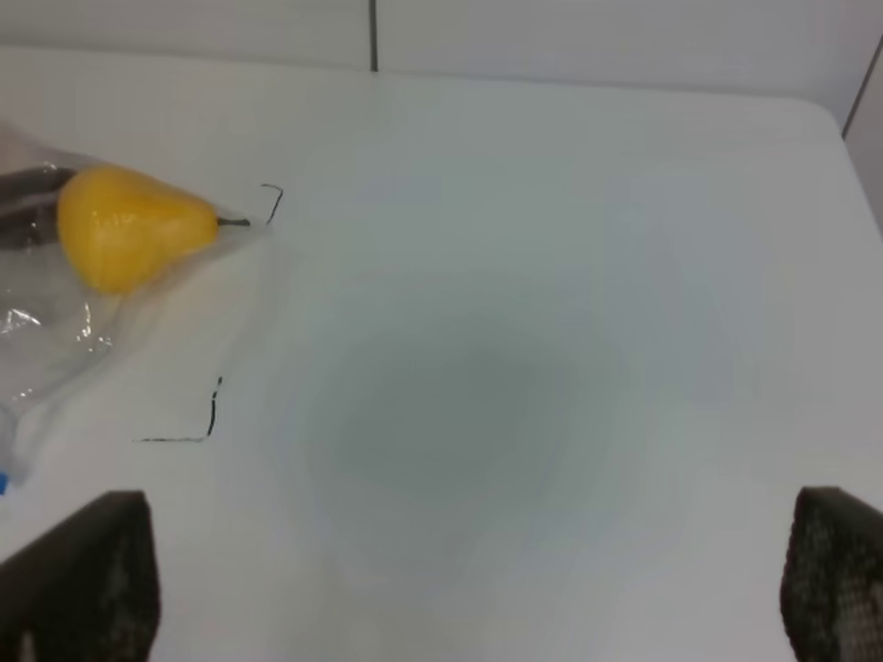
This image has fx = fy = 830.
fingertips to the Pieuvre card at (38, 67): Not in the image
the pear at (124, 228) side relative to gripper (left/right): Left
